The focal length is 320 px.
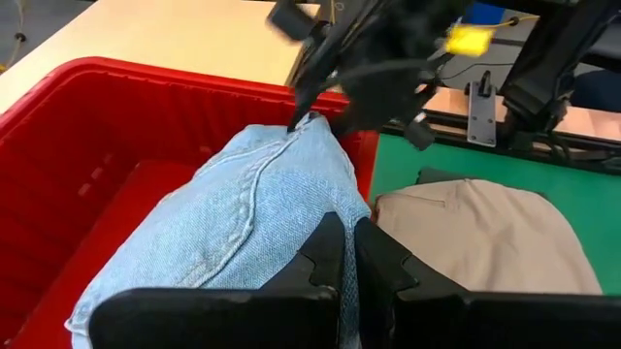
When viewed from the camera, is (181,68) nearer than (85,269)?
No

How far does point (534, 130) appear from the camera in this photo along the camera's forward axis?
53.1cm

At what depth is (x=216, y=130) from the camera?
19.33 inches

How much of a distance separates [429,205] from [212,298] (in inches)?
16.77

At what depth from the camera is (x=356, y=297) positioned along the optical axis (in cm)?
9.2

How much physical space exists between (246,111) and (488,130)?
0.474 meters

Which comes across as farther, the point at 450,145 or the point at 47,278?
the point at 450,145

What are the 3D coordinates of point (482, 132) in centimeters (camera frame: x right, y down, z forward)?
(33.4, -9.0, 61.6)

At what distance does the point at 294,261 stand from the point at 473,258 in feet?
1.303

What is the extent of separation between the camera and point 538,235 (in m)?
0.429

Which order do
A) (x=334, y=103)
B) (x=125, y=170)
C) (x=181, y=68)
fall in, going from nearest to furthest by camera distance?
(x=334, y=103) → (x=125, y=170) → (x=181, y=68)

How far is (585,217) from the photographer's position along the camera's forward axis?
1.673 ft

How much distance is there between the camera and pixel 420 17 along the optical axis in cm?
22.7

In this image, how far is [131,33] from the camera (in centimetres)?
94.1

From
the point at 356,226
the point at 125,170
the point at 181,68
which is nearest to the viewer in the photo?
the point at 356,226

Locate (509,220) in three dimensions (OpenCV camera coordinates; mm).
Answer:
(272, 59, 431)

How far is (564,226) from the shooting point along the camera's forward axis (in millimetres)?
438

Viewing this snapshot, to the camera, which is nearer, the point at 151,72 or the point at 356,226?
the point at 356,226

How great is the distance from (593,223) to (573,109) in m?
0.281

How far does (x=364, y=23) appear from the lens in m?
0.232

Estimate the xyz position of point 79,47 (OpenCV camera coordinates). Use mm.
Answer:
(-685, -380, 907)

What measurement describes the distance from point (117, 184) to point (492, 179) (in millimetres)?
676

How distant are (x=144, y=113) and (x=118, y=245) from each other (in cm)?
21.9
